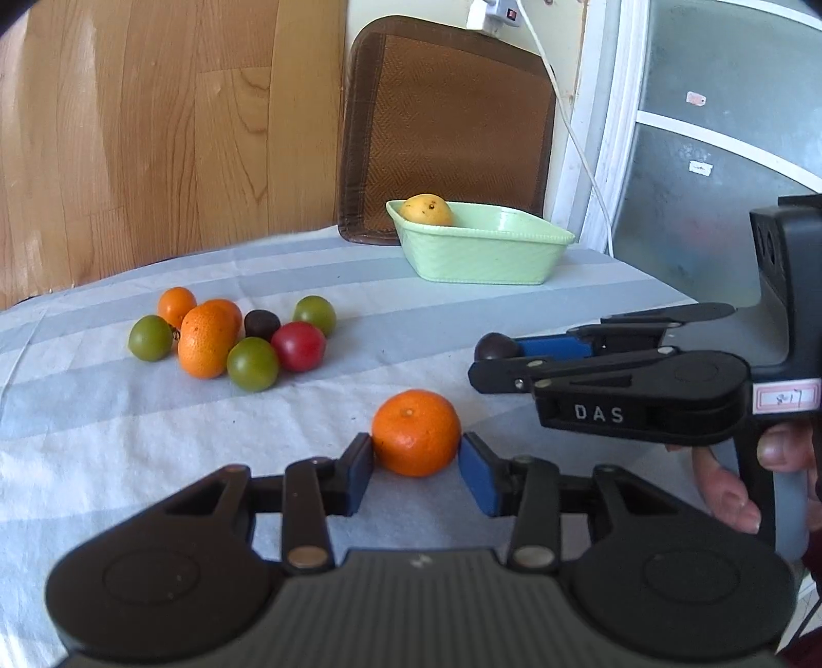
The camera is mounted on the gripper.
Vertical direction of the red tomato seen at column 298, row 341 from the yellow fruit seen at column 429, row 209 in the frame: down
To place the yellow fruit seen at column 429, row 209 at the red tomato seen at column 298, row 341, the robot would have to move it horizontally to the left in the image.
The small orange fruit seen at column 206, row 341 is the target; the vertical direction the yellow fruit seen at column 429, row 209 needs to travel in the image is down.
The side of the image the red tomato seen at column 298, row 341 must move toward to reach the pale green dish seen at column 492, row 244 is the right.
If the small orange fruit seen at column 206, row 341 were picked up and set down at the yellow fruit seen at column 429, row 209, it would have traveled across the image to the right.
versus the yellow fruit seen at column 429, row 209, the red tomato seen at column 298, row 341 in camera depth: closer
